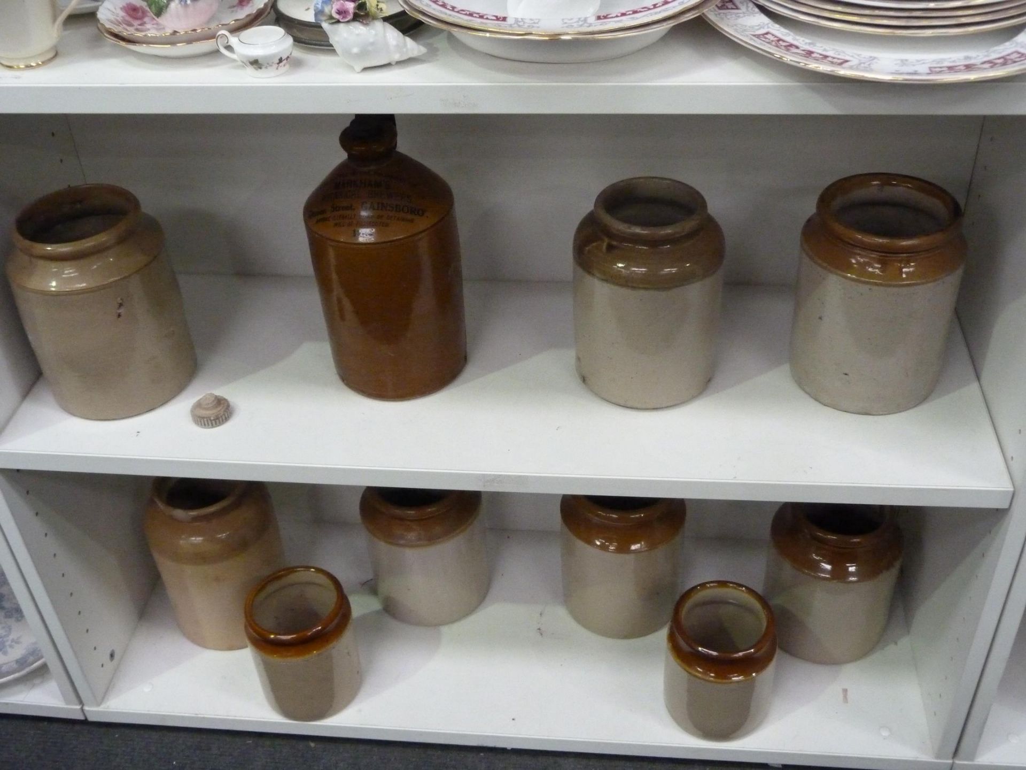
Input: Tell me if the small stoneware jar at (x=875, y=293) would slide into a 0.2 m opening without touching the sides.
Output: Yes
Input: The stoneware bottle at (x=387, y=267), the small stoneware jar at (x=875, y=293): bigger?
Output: The stoneware bottle
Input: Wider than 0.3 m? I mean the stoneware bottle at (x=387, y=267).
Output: No
